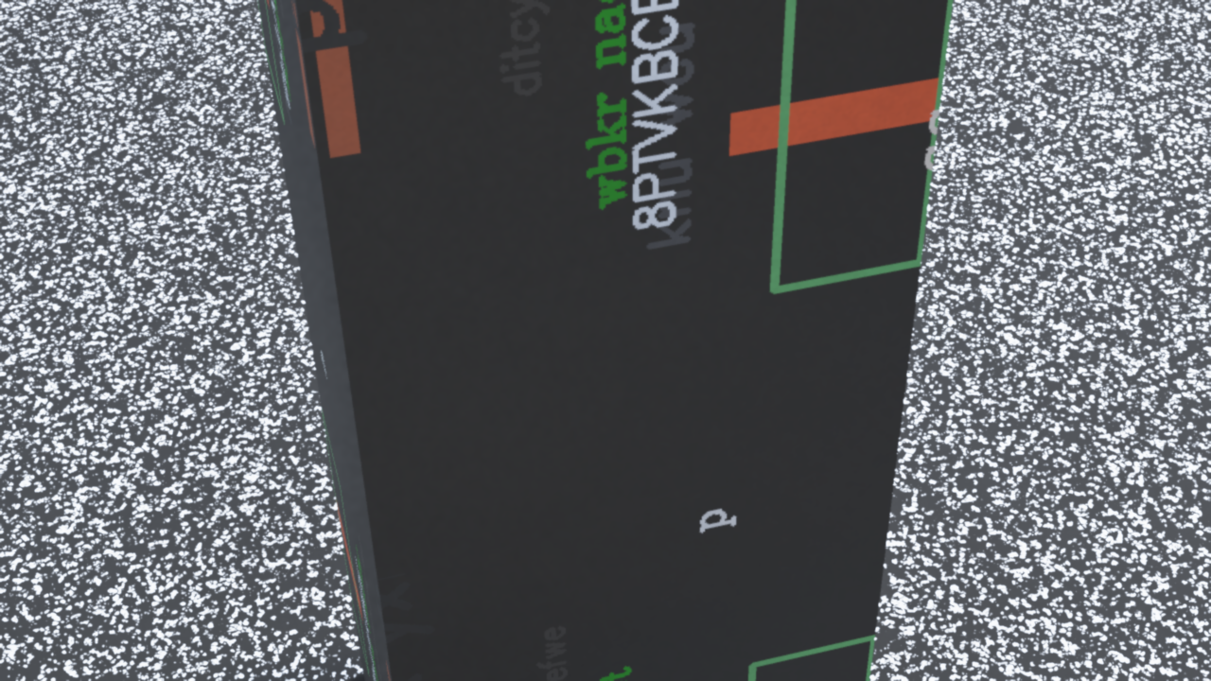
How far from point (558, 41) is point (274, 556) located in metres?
0.22

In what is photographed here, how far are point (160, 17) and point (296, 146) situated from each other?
0.34m

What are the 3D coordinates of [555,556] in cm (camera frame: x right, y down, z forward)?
(-0.7, 2.9, 25.1)

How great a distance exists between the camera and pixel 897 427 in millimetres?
252

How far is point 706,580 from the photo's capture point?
0.860 feet

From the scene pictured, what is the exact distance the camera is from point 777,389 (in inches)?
9.51

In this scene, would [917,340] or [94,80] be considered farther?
[94,80]

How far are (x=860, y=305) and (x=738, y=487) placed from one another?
3.2 cm

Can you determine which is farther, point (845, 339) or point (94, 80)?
point (94, 80)

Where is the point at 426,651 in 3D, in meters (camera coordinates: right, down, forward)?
(-0.024, 0.042, 0.256)

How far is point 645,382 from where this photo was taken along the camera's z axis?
234 mm

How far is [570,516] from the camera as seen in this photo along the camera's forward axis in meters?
0.25

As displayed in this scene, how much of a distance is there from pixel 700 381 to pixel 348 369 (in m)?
0.04

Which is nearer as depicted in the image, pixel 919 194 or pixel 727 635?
pixel 919 194

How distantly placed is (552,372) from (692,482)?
30 millimetres

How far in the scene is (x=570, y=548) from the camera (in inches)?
9.86

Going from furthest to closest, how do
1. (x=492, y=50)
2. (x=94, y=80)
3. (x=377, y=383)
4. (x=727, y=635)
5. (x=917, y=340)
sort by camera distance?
1. (x=94, y=80)
2. (x=917, y=340)
3. (x=727, y=635)
4. (x=377, y=383)
5. (x=492, y=50)

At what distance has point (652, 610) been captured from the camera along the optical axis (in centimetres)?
26.3

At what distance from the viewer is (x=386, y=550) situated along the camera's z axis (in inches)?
9.49

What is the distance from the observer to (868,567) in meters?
0.27

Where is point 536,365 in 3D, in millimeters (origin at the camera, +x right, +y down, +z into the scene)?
(-8, 3, 228)

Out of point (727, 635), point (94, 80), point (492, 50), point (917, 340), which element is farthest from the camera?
point (94, 80)

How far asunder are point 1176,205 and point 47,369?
28.0 centimetres
